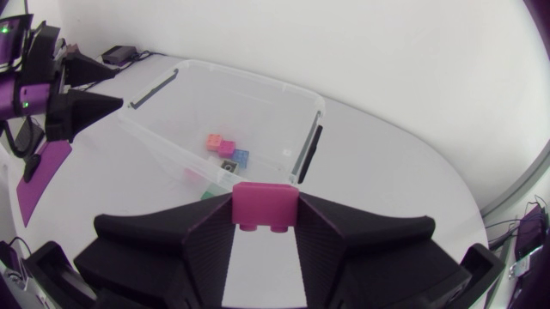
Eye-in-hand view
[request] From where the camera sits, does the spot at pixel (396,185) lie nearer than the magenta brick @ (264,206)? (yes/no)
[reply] No
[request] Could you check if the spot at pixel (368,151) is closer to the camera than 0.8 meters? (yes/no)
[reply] Yes
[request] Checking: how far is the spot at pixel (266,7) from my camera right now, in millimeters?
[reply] 457
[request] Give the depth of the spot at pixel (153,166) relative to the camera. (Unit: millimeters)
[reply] 383
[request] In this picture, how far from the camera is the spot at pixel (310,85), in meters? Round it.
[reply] 0.60
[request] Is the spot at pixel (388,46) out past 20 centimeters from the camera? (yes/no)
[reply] Yes
